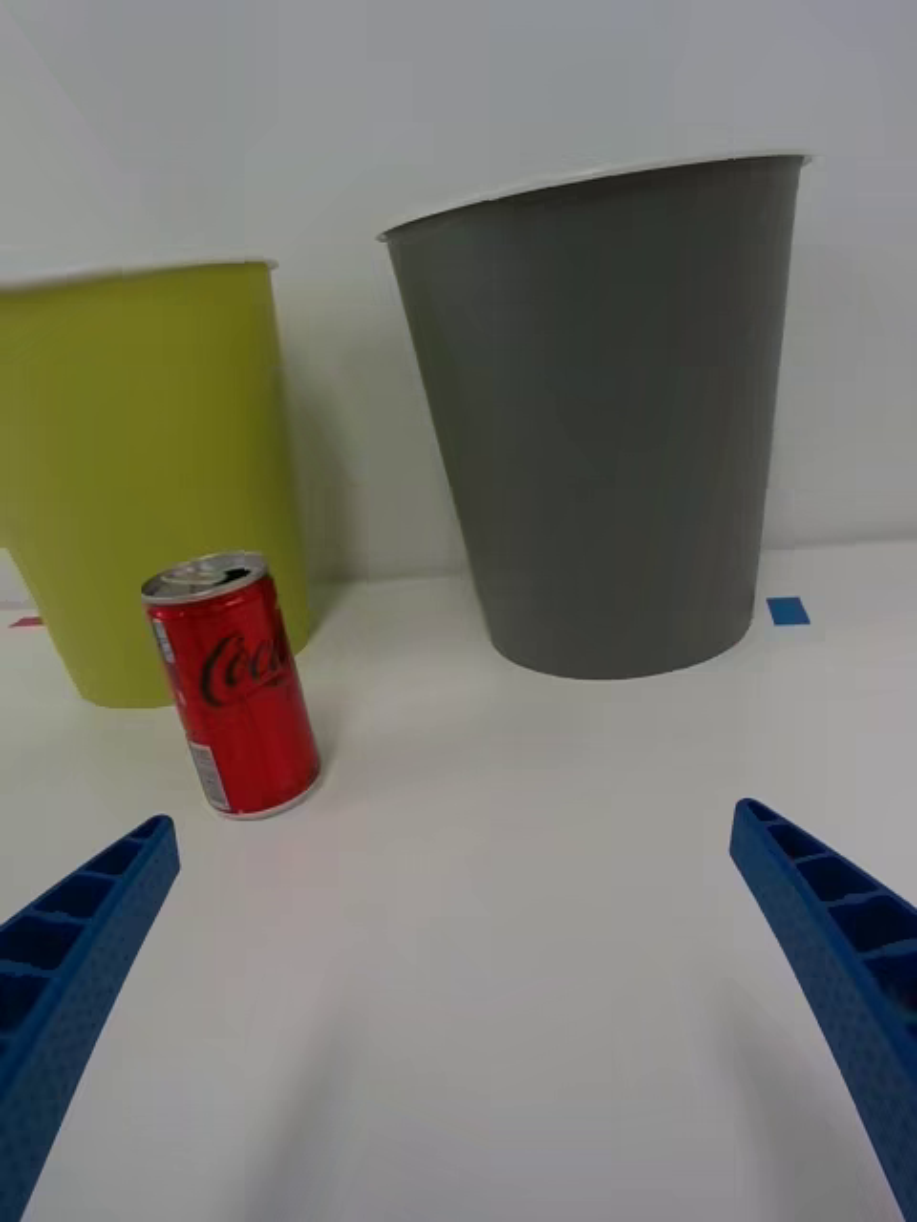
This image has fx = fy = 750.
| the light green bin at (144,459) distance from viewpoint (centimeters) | 38.0 |
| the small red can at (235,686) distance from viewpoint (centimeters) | 29.6 |
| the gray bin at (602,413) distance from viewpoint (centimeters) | 33.2 |
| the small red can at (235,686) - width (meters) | 0.048 |
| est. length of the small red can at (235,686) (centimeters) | 11.2 |
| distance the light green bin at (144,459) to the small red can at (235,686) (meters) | 0.154 |
